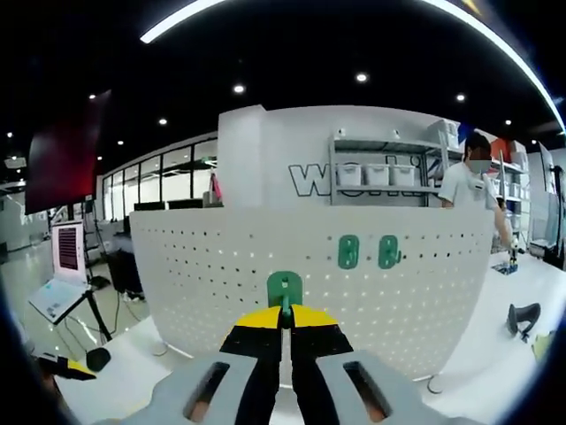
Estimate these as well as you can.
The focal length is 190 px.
[INFO] the spot at pixel column 412, row 220 compared to the spot at pixel column 401, row 135, nearer: the spot at pixel column 412, row 220
[INFO] more distant: the spot at pixel column 325, row 212 or the spot at pixel column 214, row 155: the spot at pixel column 214, row 155
[INFO] depth at the spot at pixel column 175, row 180: 365 centimetres
[INFO] camera-to-spot at pixel column 391, row 217 distance: 21 centimetres
